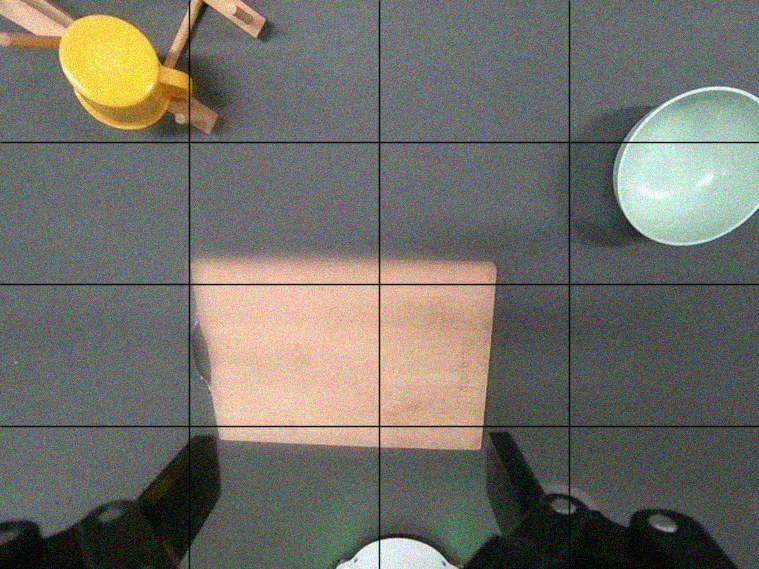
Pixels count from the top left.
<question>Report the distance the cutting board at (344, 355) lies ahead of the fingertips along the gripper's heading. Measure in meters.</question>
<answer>0.359 m</answer>
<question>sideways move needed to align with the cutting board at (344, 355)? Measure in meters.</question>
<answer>Left 0.034 m</answer>
